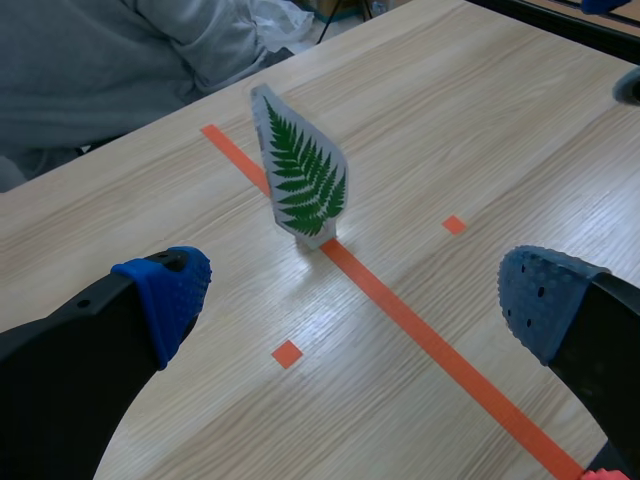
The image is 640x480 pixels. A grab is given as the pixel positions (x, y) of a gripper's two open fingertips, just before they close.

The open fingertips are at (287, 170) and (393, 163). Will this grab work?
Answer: No

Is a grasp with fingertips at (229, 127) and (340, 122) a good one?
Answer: Yes

